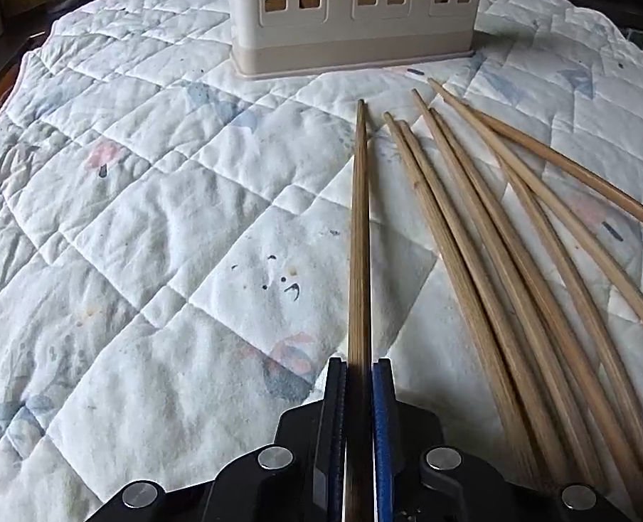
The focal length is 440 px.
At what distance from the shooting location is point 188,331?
0.508 ft

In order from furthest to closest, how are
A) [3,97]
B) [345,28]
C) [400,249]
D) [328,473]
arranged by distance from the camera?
1. [3,97]
2. [345,28]
3. [400,249]
4. [328,473]

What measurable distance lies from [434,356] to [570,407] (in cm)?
5.2

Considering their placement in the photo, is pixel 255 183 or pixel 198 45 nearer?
pixel 255 183

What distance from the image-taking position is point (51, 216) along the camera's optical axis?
7.80 inches

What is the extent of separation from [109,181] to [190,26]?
0.234 metres

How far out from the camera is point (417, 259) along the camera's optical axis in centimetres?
17.6

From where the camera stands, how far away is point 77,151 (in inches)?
9.22

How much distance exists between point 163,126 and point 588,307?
0.243 m

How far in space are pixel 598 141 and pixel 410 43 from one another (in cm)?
15.1

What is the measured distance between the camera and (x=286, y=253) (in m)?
0.178

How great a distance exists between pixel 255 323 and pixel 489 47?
324 mm

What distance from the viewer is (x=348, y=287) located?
166mm

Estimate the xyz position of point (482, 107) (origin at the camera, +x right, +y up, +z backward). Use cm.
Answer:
(10.3, 10.1, -25.9)

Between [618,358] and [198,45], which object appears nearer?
[618,358]

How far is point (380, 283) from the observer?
0.168 meters

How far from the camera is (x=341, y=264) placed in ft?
0.568

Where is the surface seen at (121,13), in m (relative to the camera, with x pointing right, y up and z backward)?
(-0.240, 0.286, -0.417)

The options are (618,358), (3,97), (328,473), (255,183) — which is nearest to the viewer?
(328,473)

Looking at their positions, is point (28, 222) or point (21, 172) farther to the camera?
point (21, 172)

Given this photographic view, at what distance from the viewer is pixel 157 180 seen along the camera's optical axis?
0.211m

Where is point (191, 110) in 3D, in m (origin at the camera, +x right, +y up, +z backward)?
(-0.082, 0.093, -0.254)

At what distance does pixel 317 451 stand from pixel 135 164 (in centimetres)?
19.6
